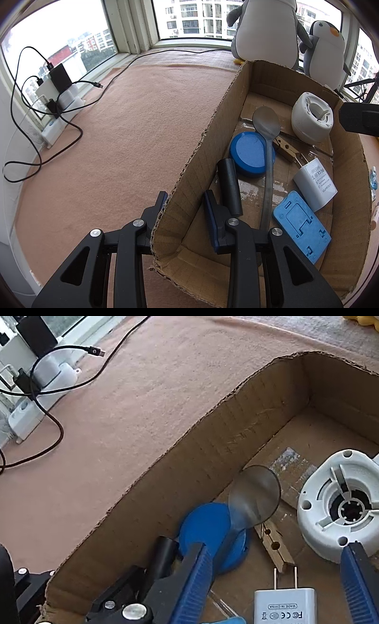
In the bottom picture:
(1) Measure pixel x=99, y=580 to pixel x=292, y=459, straight line. In meters, please. No need to be exact.
Solution: 0.17 m
(2) Say the depth of pixel x=292, y=459. In meters, please. No need to be exact.
Solution: 0.23 m
(3) distance from pixel x=69, y=442 to pixel x=230, y=336? In meters, please. No need to be exact.
Solution: 0.23 m
(4) Which sits in front relative to the camera, pixel x=99, y=580 or pixel x=347, y=618?
Solution: pixel x=347, y=618
(5) does pixel x=230, y=336 exceed 0.6 m in distance from the camera
Solution: nope
